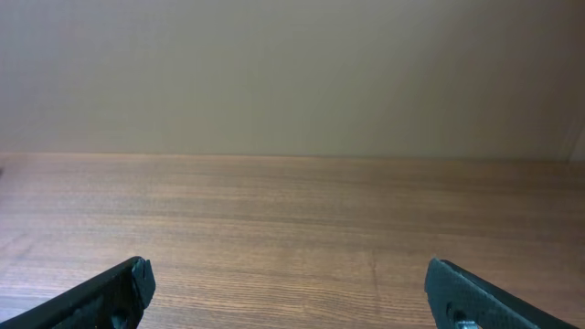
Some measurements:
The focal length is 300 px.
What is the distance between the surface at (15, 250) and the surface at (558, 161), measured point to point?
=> It's about 36.3in.
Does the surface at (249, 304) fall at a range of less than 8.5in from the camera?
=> no
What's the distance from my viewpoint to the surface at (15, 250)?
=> Estimated at 15.1in.
